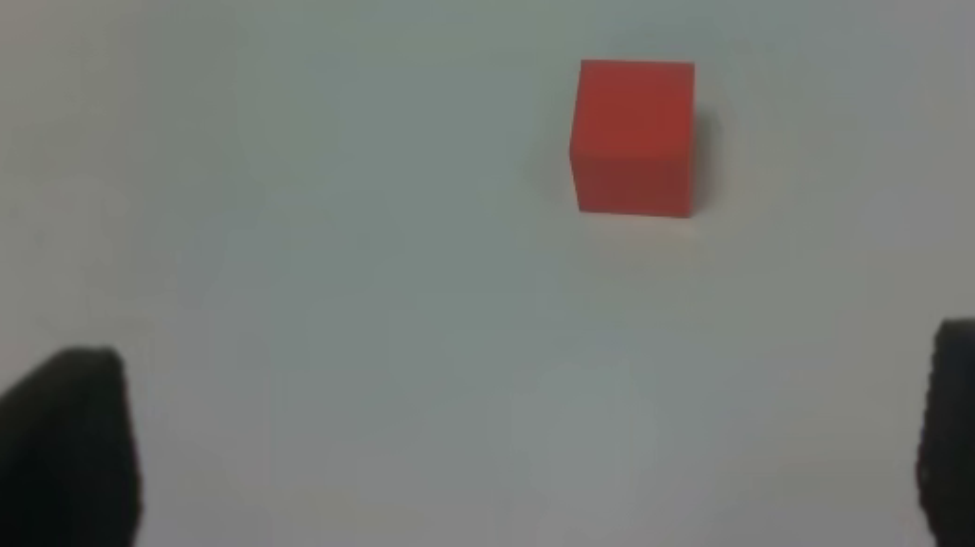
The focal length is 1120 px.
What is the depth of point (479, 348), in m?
0.37
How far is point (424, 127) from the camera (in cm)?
43.5
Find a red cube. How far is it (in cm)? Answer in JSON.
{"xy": [635, 135], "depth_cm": 37.1}
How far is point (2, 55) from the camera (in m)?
0.51
